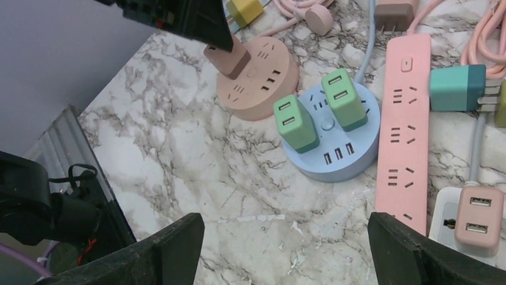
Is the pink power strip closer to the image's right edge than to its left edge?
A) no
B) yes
B
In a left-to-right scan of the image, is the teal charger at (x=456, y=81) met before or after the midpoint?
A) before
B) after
B
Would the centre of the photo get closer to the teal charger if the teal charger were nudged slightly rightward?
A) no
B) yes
A
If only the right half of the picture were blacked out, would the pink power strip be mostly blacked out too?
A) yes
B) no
A
